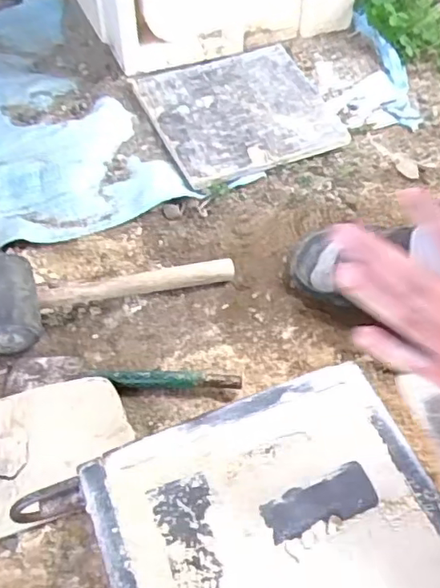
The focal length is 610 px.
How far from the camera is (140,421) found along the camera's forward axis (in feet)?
2.022

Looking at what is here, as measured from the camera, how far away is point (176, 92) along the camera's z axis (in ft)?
2.971

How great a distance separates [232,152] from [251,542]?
22.08 inches

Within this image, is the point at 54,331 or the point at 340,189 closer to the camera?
the point at 54,331

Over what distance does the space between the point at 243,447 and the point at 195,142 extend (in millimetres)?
511

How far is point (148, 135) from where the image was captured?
876 mm

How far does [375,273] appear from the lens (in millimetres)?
357

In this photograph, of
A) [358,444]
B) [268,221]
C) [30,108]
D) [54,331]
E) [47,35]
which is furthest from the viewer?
[47,35]

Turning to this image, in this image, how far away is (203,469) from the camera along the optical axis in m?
0.454

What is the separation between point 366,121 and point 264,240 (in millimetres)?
296

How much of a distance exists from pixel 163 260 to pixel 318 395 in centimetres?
32.6

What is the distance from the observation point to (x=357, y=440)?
46.5cm

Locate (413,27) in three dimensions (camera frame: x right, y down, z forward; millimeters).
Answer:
(324, -443, 1021)

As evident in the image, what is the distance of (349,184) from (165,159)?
0.841 feet

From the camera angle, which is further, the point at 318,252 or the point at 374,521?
the point at 318,252

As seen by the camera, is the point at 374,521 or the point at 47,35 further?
the point at 47,35

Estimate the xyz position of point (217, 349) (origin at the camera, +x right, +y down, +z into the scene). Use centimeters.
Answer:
(-0.2, 6.1, 66.8)

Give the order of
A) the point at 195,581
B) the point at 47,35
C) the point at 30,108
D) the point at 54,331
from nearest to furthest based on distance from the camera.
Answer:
the point at 195,581
the point at 54,331
the point at 30,108
the point at 47,35

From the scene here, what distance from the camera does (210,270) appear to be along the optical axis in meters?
0.717

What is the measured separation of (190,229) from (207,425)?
0.366 metres

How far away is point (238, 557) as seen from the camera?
41.2cm

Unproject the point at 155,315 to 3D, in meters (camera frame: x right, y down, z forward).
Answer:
(-0.074, 0.025, 0.699)

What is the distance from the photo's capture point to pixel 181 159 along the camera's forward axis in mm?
840
